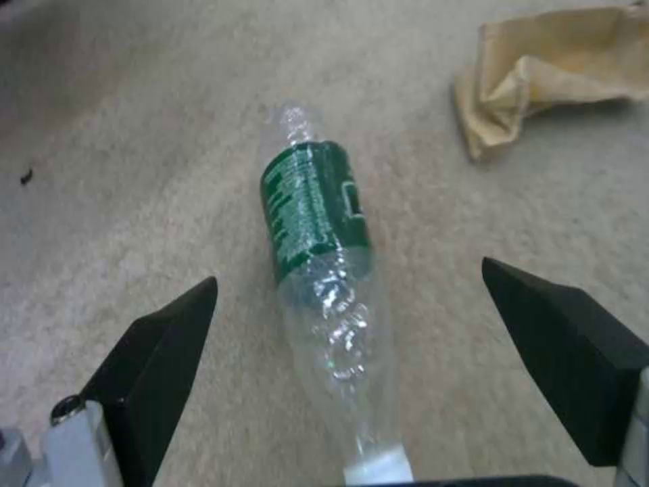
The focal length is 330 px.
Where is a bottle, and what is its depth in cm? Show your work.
Location: (332, 298)
Edges: (281, 306), (380, 285)
Apparent span = sqrt((380 - 281)^2 + (306 - 285)^2) = 101 px
Actual span: about 5.3 cm
Distance from the camera = focal length * actual span / apparent span = 330 * 5.3 / 101 = 17.3 cm
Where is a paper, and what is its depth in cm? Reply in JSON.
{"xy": [566, 56], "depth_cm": 25.5}
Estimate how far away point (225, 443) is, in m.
0.179
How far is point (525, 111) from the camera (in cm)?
26.1
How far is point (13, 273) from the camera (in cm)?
21.5
